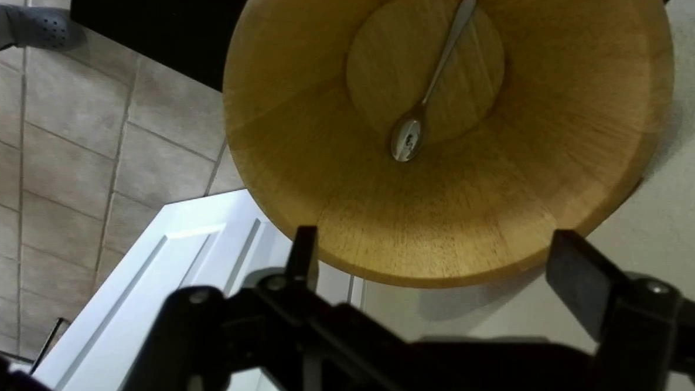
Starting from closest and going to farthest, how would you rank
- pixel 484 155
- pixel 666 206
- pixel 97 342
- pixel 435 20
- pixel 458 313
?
pixel 666 206
pixel 435 20
pixel 484 155
pixel 458 313
pixel 97 342

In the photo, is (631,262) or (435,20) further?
(435,20)

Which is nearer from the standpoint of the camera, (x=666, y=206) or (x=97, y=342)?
(x=666, y=206)

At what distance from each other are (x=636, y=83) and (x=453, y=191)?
18.8 centimetres

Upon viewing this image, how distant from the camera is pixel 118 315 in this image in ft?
3.922

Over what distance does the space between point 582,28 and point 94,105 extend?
143.4cm

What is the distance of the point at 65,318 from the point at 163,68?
1504 mm

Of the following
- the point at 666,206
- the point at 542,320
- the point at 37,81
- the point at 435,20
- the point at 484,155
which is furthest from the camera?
the point at 37,81

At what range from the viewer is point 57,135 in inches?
56.89

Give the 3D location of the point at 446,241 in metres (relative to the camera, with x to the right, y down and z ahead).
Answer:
(0.095, 0.044, 0.413)

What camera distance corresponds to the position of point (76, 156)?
149.2cm

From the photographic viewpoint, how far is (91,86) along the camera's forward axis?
4.334 ft

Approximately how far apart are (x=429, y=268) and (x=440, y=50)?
0.210 metres

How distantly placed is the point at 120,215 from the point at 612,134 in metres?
1.693

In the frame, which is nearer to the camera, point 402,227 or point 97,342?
point 402,227

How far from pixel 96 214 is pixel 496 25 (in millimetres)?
1675

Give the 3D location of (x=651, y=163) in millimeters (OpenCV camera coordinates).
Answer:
(229, -24, 322)

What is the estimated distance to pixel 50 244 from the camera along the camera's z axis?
1.775 m

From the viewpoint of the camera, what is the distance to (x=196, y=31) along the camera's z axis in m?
0.443

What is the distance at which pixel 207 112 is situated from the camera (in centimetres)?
134.3

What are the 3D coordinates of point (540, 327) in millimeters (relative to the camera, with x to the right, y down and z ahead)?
(164, 112, 364)

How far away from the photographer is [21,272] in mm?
1905

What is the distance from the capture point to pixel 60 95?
135.1 centimetres
